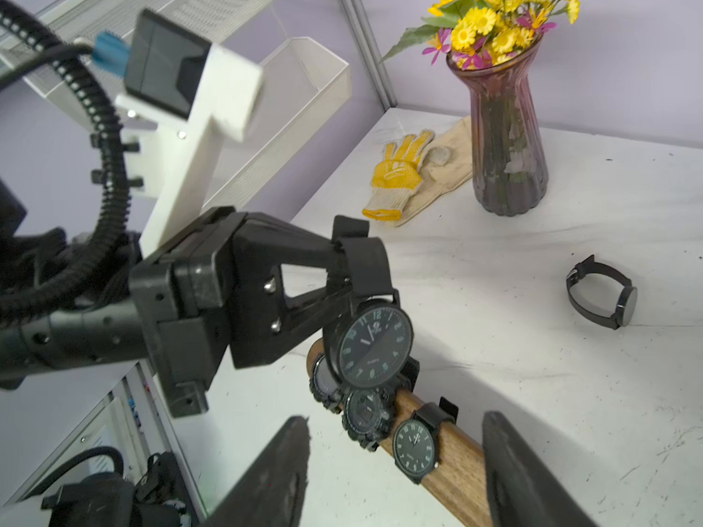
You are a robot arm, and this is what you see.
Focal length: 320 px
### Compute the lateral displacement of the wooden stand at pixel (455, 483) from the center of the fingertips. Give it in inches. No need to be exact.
right 2

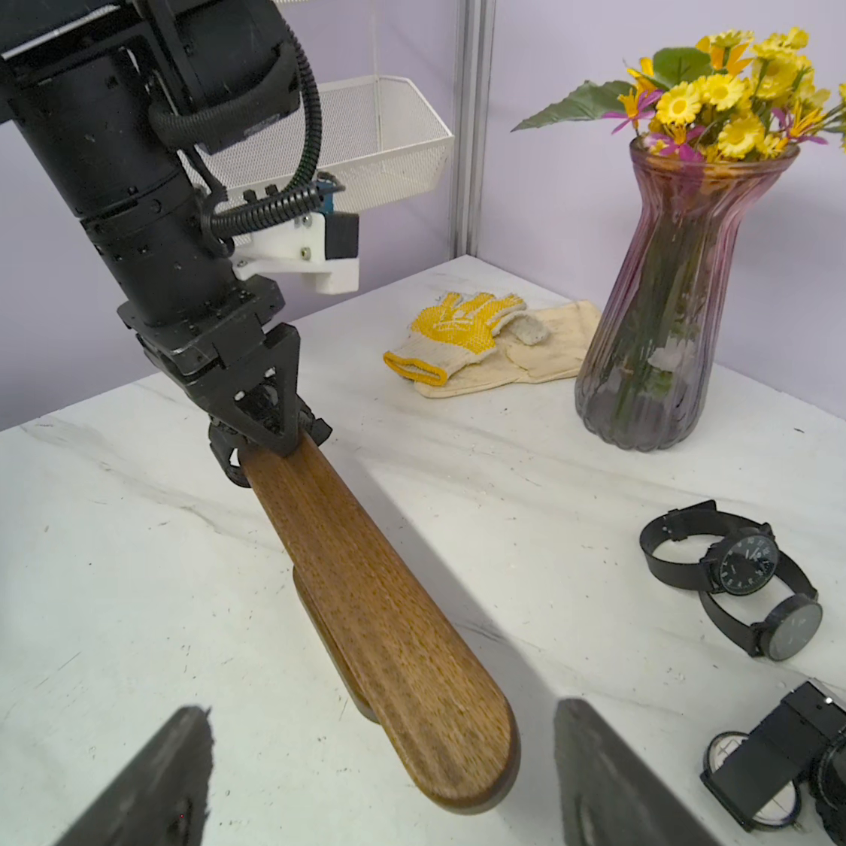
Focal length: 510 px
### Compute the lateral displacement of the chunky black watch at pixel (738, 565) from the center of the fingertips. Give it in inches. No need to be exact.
right 9

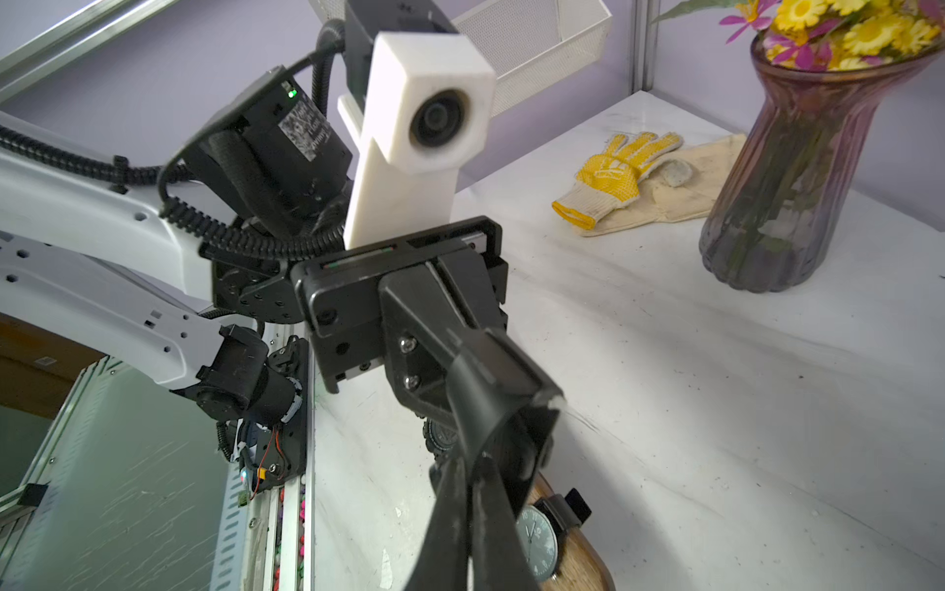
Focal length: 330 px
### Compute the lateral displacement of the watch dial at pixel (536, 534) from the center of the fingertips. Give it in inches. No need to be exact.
right 2

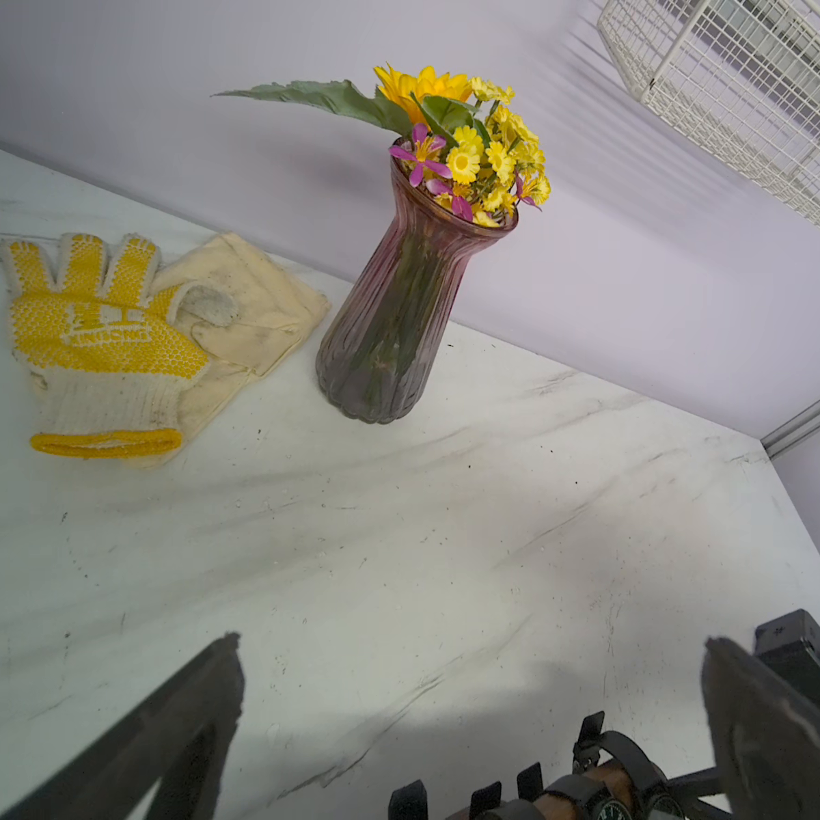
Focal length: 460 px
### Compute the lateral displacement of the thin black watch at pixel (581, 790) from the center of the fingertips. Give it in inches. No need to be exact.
right 2

